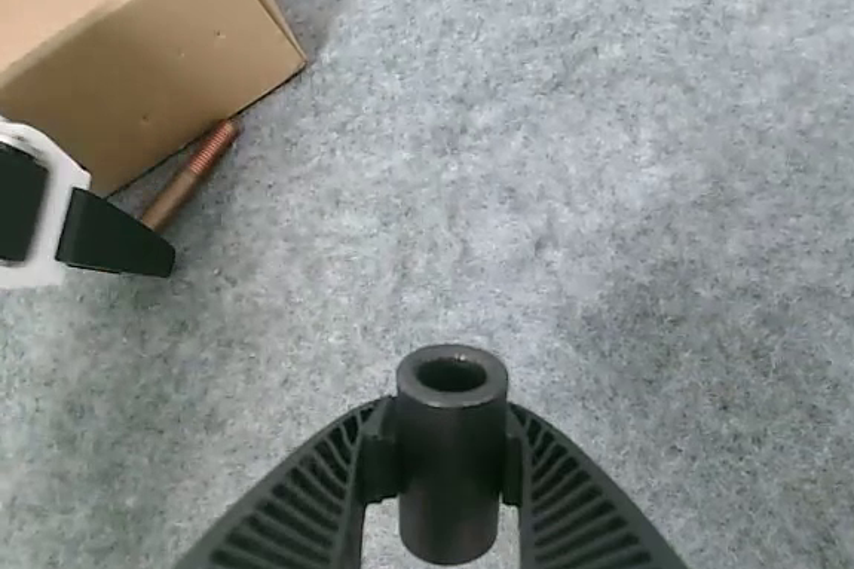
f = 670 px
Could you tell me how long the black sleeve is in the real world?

About 0.042 m.

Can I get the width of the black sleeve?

I'd estimate 0.026 m.

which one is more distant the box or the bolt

It would be the bolt.

